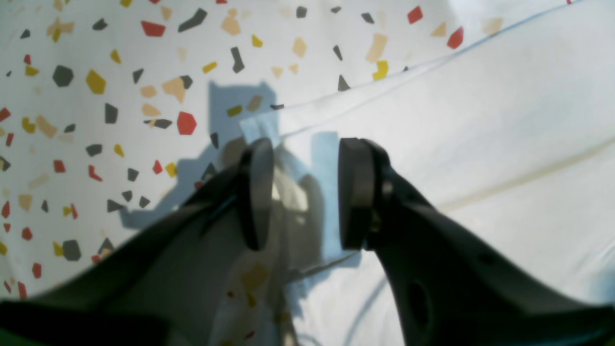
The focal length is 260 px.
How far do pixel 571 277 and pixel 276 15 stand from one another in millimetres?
237

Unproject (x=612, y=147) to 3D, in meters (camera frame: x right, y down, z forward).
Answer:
(0.174, -0.017, 0.147)

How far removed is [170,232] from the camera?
0.217 feet

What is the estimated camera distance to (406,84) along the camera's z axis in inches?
5.99

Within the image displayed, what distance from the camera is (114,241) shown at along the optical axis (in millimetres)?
170

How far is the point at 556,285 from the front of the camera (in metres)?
0.155

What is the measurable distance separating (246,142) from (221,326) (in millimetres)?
122

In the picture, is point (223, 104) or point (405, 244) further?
point (223, 104)

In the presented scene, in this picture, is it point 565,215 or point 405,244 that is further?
point 565,215

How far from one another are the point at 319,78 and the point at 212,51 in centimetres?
6.8

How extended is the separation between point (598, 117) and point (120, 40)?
0.944 feet

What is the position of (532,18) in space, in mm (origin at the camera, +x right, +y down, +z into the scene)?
(125, -89, 145)

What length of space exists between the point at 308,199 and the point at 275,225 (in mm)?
27

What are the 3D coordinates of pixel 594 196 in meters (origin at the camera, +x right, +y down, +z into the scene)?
(0.166, 0.012, 0.150)

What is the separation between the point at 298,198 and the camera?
16.3 cm

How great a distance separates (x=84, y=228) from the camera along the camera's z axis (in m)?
0.170

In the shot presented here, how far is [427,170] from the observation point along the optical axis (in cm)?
15.6

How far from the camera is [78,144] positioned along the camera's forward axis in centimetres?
16.6

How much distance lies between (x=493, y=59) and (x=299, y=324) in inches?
7.82

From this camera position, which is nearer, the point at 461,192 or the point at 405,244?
the point at 405,244

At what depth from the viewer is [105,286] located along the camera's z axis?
50 mm
